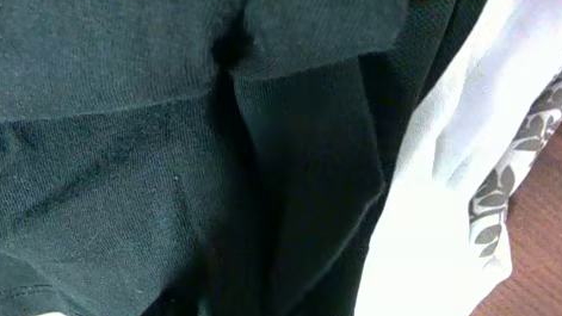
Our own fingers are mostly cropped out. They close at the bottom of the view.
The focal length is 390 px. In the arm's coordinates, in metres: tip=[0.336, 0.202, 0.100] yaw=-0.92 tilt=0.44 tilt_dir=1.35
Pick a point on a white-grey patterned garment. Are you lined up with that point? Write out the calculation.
White-grey patterned garment: pixel (491, 215)
Going straight down, the gripper lands at: (223, 314)
Gap right in the image ≈ 0.076 m
Gap up in the image ≈ 0.017 m
Image right, in the arm's axes = (cos(yaw), sin(yaw)) = (cos(-0.92), sin(-0.92)) = (0.606, -0.796)
Image up, in the arm's axes = (-sin(yaw), cos(yaw)) = (0.796, 0.606)
Move = gap right × image right + gap up × image up = 0.076 × (0.606, -0.796) + 0.017 × (0.796, 0.606) = (0.060, -0.050) m
Goal = tip + move = (0.336, 0.202) + (0.060, -0.050) = (0.396, 0.152) m
Length of the move = √(0.060² + (-0.050)²) = 0.078 m
Lined up (within 0.02 m)? 0.078 ≥ 0.02, so no
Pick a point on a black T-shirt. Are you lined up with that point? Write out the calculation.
Black T-shirt: pixel (81, 141)
Going straight down, the gripper lands at: (223, 314)
Gap right in the image ≈ -0.027 m
Gap up in the image ≈ 0.042 m
Image right, in the arm's axes = (cos(yaw), sin(yaw)) = (cos(-0.92), sin(-0.92)) = (0.606, -0.796)
Image up, in the arm's axes = (-sin(yaw), cos(yaw)) = (0.796, 0.606)
Move = gap right × image right + gap up × image up = -0.027 × (0.606, -0.796) + 0.042 × (0.796, 0.606) = (0.017, 0.047) m
Goal = tip + move = (0.336, 0.202) + (0.017, 0.047) = (0.353, 0.249) m
Length of the move = √(0.017² + 0.047²) = 0.050 m
Lined up (within 0.02 m)? 0.050 ≥ 0.02, so no
